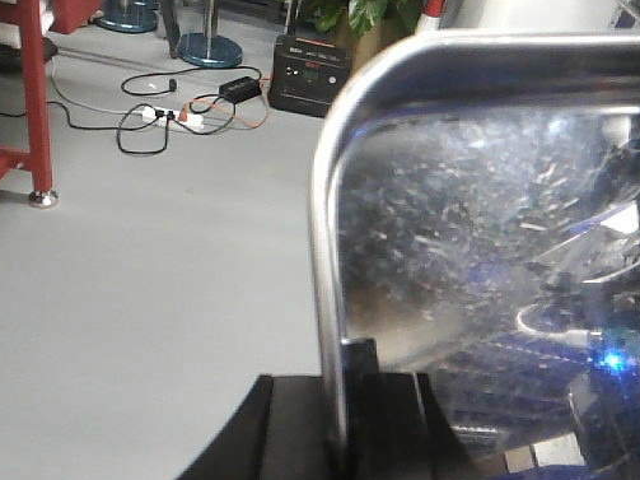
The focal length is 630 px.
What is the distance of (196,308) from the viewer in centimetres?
158.8

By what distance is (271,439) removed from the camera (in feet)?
0.308

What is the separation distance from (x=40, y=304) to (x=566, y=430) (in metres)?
1.536

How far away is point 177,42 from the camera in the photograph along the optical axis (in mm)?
2727

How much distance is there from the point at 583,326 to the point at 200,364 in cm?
134.9

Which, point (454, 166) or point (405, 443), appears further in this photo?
point (454, 166)

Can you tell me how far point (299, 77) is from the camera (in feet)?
8.127

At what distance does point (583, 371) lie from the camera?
0.556ft

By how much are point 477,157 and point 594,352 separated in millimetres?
63

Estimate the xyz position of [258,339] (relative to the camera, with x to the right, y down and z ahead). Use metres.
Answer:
(-0.149, 0.243, 1.539)

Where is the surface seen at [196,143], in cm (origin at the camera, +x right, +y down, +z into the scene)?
(-43.8, -34.4, 223.8)

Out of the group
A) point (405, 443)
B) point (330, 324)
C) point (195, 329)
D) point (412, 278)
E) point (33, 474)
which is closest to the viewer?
point (405, 443)

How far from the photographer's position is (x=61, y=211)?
70.82 inches

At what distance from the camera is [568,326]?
16.8 centimetres

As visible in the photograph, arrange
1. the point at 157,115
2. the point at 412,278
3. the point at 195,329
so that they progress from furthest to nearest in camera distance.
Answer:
the point at 157,115
the point at 195,329
the point at 412,278

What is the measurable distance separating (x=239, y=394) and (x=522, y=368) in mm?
1290

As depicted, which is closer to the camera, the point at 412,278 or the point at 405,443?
the point at 405,443

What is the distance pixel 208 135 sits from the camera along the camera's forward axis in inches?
90.27

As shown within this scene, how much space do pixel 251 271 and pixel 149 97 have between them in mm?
1063

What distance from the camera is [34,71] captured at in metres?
1.581

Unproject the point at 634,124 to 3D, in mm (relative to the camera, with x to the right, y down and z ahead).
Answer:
(83, -31, 166)

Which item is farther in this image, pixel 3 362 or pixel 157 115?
pixel 157 115
